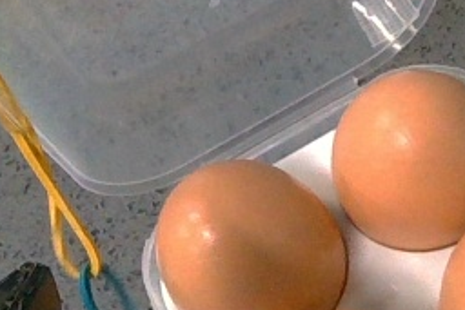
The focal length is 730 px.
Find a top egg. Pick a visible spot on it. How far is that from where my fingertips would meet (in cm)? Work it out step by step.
Where the fingertips would meet: at (340, 287), depth ≈ 10.0 cm
Top egg: at (420, 153), depth ≈ 15.5 cm
Ahead = object depth − fingertip depth = 15.5 − 10.0 = 5.5 cm
Right of the fingertips ≈ 2.1 cm
Down from the fingertips ≈ -1.6 cm
Distance = √(ahead² + right² + down²) = √(5.5² + 2.1² + (-1.6)²) = 6.1 cm
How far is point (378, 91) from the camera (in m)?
0.165
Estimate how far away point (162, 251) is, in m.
0.163
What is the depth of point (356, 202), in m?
0.166
